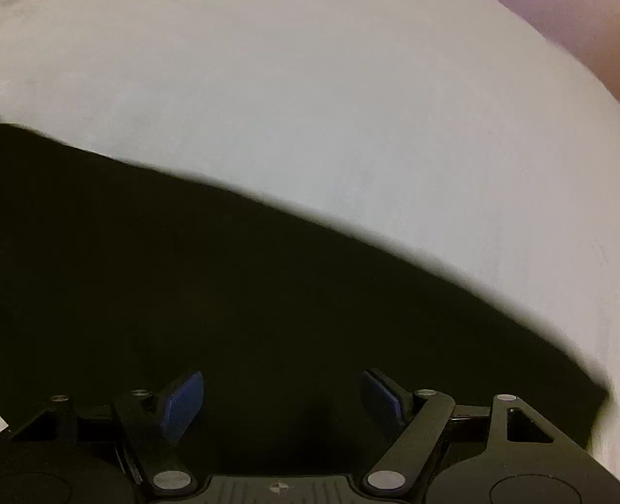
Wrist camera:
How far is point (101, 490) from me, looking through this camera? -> I'd estimate 4 centimeters.
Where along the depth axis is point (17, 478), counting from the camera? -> 4 centimeters, roughly.
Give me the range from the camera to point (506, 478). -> Looks like 5 centimeters.
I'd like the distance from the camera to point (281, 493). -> About 5 centimeters from the camera.
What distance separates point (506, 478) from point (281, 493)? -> They're about 4 centimeters apart.
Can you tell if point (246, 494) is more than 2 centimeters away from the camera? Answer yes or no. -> yes
